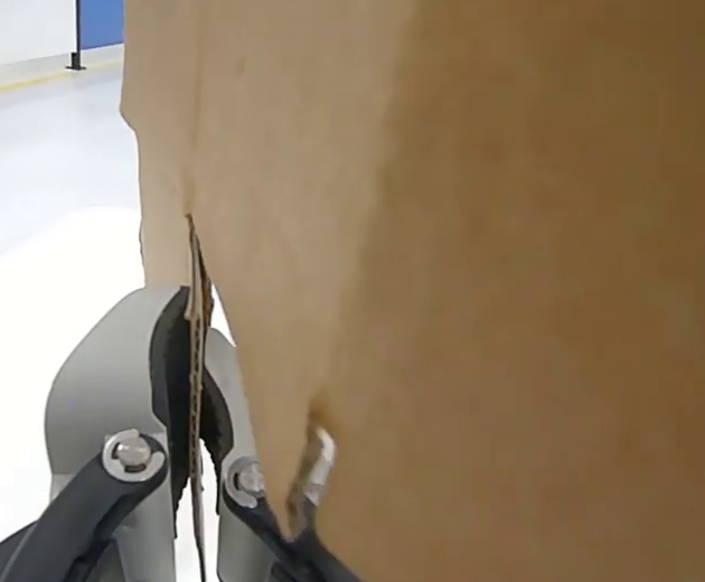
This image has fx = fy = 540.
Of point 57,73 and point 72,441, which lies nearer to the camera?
Point 72,441.

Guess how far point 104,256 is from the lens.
Roughly 472 millimetres.

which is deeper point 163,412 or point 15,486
Point 15,486.

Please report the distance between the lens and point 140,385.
Roughly 94 millimetres.

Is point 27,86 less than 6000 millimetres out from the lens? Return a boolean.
True

